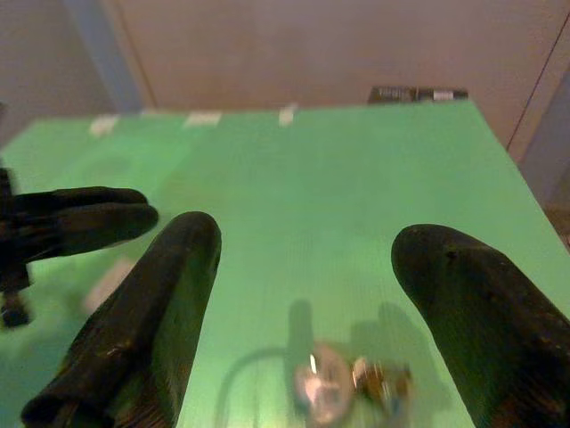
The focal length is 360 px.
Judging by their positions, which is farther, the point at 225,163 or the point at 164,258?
the point at 225,163

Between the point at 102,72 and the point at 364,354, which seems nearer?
the point at 364,354

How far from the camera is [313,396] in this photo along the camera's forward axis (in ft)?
0.695

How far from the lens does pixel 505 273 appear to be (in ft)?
0.220

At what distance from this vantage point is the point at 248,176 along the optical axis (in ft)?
1.326

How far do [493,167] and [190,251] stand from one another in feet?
1.267

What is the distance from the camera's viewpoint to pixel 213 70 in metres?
0.848

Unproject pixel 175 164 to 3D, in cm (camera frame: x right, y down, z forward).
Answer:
(-12.6, -5.5, 43.9)

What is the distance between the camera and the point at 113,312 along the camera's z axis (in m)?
0.061

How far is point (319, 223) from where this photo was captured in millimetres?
338

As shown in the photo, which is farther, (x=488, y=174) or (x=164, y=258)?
(x=488, y=174)

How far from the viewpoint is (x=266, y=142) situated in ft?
1.494

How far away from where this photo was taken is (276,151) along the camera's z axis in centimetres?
43.8

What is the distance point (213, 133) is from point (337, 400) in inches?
14.58

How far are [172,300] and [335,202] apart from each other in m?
0.302

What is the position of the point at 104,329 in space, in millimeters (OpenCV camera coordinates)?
(-28, 19, 58)

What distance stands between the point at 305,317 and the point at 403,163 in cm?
21.8
